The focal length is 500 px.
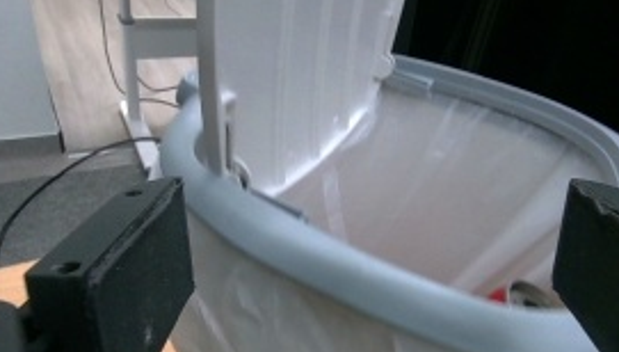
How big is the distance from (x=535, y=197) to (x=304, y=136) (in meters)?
0.129

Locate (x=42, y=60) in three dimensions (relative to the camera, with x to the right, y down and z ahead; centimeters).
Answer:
(-80.9, -34.7, 159.1)

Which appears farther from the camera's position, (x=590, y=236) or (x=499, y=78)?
(x=499, y=78)

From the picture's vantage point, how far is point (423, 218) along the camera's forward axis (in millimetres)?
293

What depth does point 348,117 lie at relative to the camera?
0.261 m

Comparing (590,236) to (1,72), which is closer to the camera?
(590,236)

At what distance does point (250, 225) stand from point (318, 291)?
0.095 ft

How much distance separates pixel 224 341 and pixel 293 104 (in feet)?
0.321

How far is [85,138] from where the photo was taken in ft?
5.958

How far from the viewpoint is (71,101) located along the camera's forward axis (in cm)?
202.2

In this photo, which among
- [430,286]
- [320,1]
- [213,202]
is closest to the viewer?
[430,286]

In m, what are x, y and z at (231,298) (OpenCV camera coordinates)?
(-0.023, 0.036, 0.145)

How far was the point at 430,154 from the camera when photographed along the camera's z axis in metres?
0.285

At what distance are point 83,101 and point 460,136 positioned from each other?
2.023 meters

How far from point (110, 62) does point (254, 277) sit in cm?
241.6

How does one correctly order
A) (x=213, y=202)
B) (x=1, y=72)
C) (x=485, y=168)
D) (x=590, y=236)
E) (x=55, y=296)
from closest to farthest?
(x=55, y=296), (x=590, y=236), (x=213, y=202), (x=485, y=168), (x=1, y=72)

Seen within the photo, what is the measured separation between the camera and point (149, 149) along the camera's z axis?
175.1 cm

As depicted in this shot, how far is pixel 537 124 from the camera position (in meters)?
0.258

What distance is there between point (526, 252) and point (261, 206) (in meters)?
0.171

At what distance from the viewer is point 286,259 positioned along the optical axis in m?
0.136

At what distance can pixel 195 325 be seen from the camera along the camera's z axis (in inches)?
6.12

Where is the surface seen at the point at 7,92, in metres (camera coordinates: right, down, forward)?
(-0.906, -0.248, 1.577)
